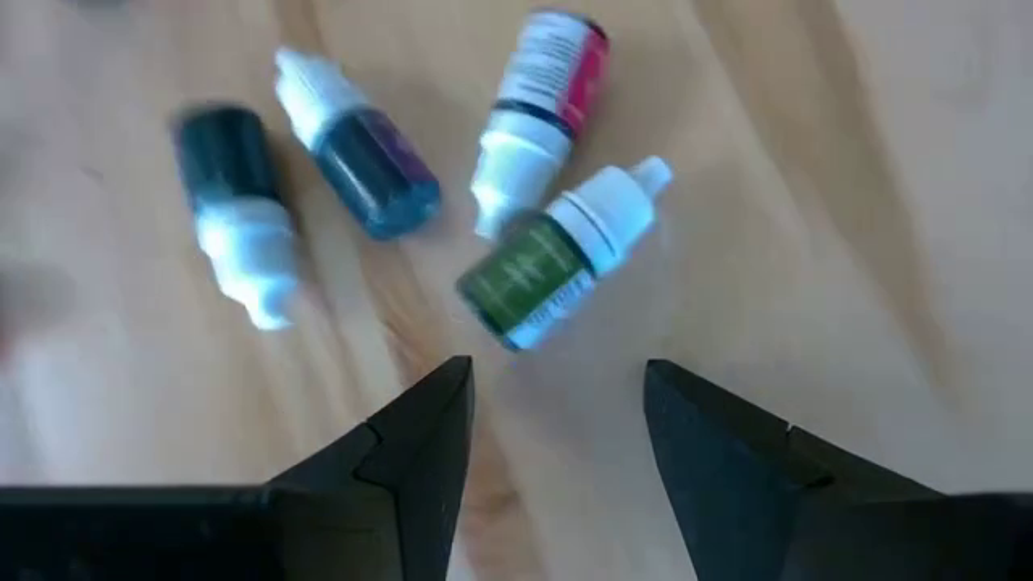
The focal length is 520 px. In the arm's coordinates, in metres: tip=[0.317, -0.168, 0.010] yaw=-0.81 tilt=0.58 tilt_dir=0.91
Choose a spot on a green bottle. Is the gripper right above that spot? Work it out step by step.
Green bottle: pixel (556, 250)
Going straight down, the gripper lands at: (568, 387)
Gap right in the image: about -0.001 m
Gap up in the image: about 0.025 m
Image right, in the arm's axes = (cos(yaw), sin(yaw)) = (cos(-0.81), sin(-0.81)) = (0.689, -0.724)
Image up, in the arm's axes = (-sin(yaw), cos(yaw)) = (0.724, 0.689)
Move = gap right * image right + gap up * image up = -0.001 * (0.689, -0.724) + 0.025 * (0.724, 0.689) = (0.017, 0.018) m
Target = tip + move = (0.317, -0.168) + (0.017, 0.018) = (0.334, -0.150) m
Distance to move = sqrt(0.017^2 + 0.018^2) = 0.025 m
Lined up (within 0.02 m)? 0.025 >= 0.02, so no
